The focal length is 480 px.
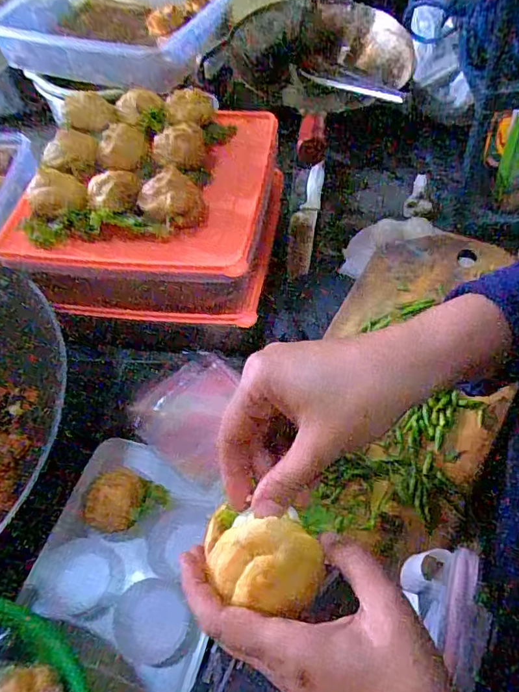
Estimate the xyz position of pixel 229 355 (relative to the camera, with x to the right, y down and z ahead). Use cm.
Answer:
(-3.9, 1.3, 63.1)

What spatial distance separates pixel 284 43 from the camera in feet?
2.75

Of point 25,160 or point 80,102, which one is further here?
point 25,160

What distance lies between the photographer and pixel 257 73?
2.810 feet

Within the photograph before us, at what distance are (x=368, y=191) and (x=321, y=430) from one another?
608mm

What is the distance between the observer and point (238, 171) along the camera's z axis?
601 millimetres

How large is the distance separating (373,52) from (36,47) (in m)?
0.56

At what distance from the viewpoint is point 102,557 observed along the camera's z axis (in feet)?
1.59

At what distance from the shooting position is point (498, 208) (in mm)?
666

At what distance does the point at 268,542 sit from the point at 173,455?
1.074 ft

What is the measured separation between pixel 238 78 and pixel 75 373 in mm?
580

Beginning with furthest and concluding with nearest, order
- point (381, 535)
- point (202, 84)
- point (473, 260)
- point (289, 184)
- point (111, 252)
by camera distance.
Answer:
point (202, 84), point (289, 184), point (111, 252), point (473, 260), point (381, 535)

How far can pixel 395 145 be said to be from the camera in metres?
0.72

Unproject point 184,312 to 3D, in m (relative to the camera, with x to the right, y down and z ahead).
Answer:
(-0.087, -0.038, 0.573)

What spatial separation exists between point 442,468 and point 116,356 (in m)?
0.40

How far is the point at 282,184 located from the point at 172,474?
1.485 feet

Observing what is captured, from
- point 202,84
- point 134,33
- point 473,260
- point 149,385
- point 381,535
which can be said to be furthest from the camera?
point 134,33

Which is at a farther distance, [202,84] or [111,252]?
[202,84]

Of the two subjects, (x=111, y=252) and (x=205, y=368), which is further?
(x=205, y=368)

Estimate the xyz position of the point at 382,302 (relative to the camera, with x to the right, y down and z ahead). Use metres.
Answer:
(0.119, -0.042, 0.465)

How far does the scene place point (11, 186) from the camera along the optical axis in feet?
2.72

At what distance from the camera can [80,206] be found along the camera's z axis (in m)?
0.55

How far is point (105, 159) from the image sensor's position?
60.2 centimetres
